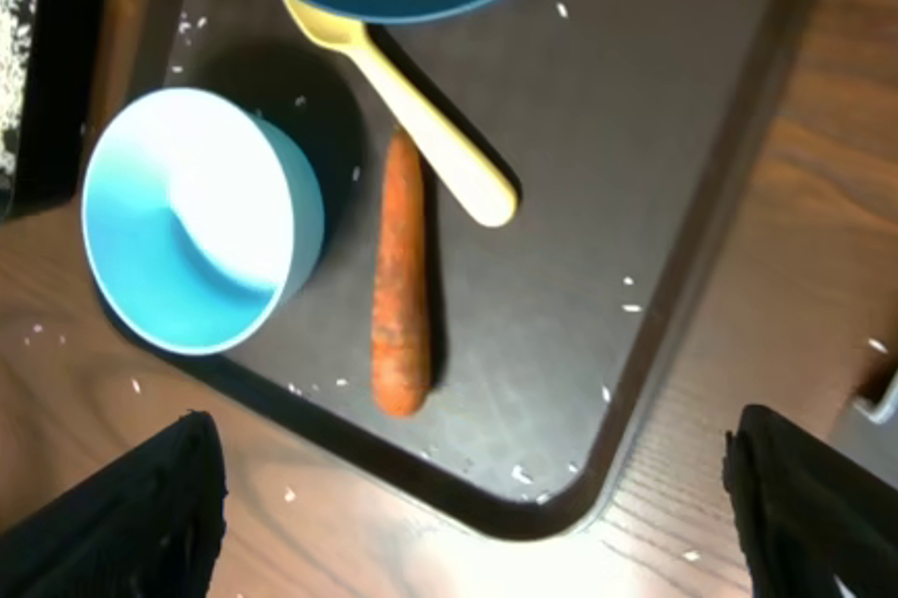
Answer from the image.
Q: Please identify which of the light blue cup near [200, 189] and the black tray near [616, 96] is closest to the gripper fingertips. Answer in a sentence.
A: Out of the light blue cup near [200, 189] and the black tray near [616, 96], the TCP is closer to the black tray.
